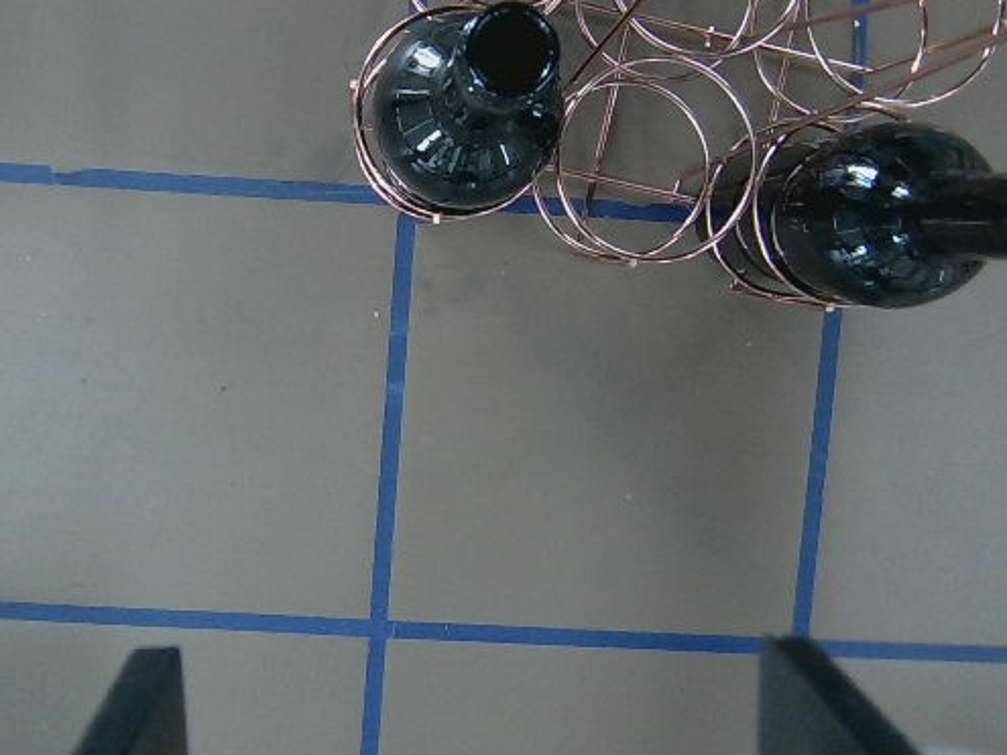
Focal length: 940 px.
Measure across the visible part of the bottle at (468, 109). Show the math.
Physical span: about 7.0 cm
Edge pixels: (373, 116), (561, 103)
Span in the image = sqrt((561 - 373)^2 + (116 - 103)^2) = 188 px
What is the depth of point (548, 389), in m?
0.518
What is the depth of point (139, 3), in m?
0.495
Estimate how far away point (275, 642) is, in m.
0.524
